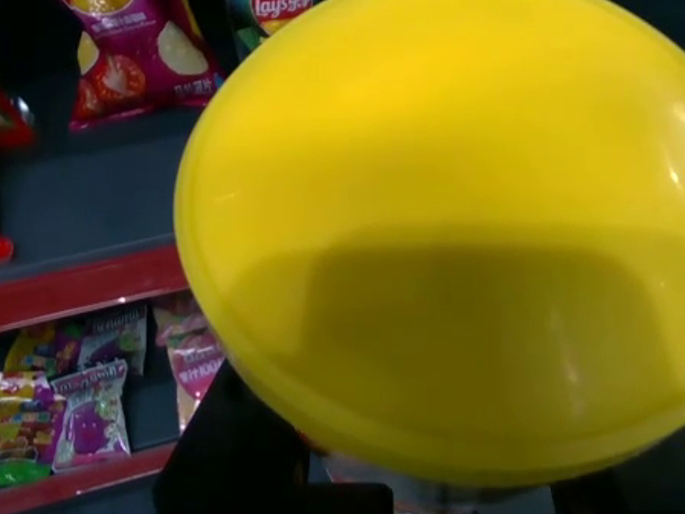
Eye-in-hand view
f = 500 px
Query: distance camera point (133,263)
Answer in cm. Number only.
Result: 40.3
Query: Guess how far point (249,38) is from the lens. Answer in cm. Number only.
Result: 36.4
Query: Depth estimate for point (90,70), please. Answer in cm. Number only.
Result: 49.6
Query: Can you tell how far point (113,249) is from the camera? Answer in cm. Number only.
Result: 40.8
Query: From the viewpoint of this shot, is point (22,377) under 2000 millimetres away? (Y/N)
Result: Y.
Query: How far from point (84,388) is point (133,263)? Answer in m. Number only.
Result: 0.450
